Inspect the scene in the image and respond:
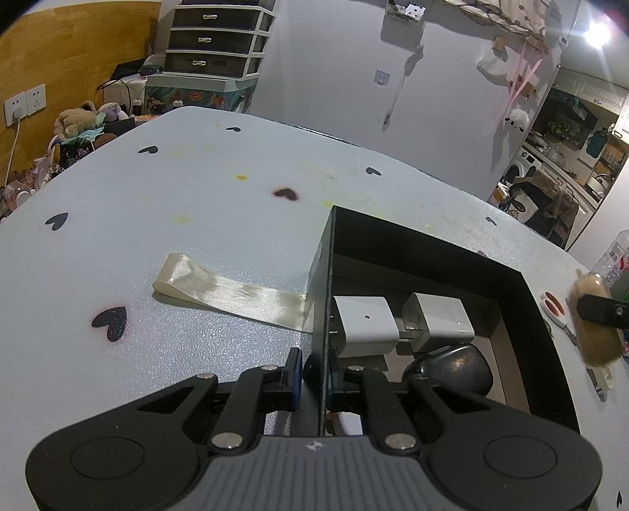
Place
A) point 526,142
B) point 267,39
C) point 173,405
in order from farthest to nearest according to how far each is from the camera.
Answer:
point 526,142 → point 267,39 → point 173,405

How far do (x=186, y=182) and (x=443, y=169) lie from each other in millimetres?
1136

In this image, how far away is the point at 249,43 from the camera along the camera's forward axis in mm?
707

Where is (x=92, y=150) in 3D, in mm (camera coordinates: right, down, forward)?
(-594, -364, 555)

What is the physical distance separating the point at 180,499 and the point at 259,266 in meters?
0.214

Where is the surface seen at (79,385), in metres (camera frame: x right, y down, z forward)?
(-0.148, 0.063, 0.134)

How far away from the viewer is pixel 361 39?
0.802 meters

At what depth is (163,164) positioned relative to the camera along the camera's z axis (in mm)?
321

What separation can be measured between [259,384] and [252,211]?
24.2 centimetres

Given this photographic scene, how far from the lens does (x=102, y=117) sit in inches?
24.80

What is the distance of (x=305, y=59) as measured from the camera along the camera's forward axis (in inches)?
35.20

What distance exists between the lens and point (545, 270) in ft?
1.426

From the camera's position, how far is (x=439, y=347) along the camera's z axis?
0.215 m

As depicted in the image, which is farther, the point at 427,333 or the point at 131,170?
the point at 131,170

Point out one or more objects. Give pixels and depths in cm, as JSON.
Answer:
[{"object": "pale table", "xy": [157, 220], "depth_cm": 25.0}, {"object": "dark mouse", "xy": [456, 372], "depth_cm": 17.9}, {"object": "cream ribbon strip", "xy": [228, 293], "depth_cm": 21.7}, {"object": "black box", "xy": [429, 246], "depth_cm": 22.8}]

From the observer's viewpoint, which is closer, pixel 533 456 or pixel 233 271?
pixel 533 456

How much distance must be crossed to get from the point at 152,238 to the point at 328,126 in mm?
1063

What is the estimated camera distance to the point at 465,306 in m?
0.268
